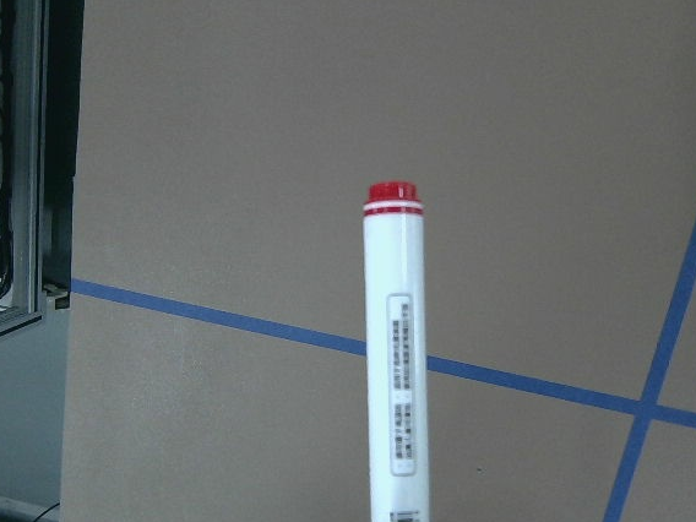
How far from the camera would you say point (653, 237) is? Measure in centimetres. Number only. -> 34.0
